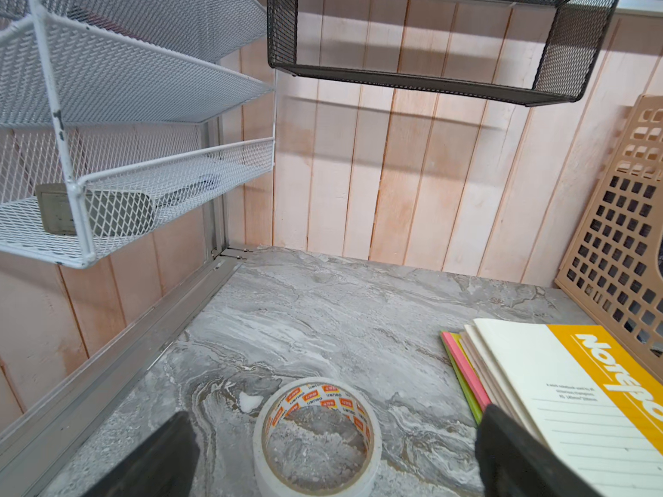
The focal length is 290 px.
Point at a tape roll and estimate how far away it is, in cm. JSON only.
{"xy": [328, 393], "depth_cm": 24.9}
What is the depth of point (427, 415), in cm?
25.8
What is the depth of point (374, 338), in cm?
33.9
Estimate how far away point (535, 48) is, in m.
0.391
